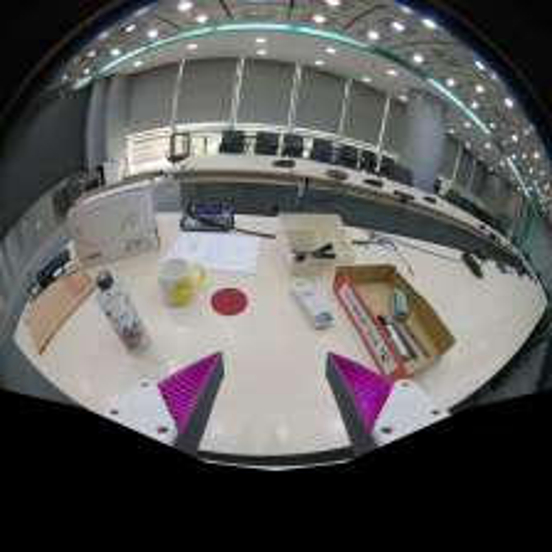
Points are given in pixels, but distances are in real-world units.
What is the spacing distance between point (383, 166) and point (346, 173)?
4.303 meters

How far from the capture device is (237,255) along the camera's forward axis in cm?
66.6

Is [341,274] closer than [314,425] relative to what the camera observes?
No

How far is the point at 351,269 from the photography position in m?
0.583

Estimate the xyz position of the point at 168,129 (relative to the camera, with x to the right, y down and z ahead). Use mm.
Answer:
(-2479, -3322, 3567)

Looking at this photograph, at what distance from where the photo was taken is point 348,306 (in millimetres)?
522

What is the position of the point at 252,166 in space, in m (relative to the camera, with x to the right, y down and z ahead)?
(-0.225, -0.986, 1.775)

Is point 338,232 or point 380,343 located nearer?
point 380,343

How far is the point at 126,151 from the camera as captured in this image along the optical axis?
3.528m

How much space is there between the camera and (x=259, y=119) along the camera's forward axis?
398.7 centimetres

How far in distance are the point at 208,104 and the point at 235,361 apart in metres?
5.222

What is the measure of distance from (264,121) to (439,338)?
5220 mm

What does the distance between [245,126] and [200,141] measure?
107.0cm

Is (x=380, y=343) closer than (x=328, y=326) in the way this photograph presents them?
Yes

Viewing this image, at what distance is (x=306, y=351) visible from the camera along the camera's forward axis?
17.08 inches

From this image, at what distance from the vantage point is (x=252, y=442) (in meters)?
0.272

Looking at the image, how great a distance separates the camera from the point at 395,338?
1.518ft

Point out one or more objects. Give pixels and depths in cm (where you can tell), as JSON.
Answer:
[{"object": "large white box", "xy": [114, 223], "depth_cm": 49.8}, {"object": "clear water bottle", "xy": [119, 314]}, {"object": "smaller box", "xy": [314, 240], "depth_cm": 67.2}, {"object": "open cardboard box", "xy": [395, 316], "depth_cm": 51.3}, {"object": "yellow cup", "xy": [178, 282], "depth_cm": 44.0}, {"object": "pale table", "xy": [259, 358], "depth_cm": 40.8}]
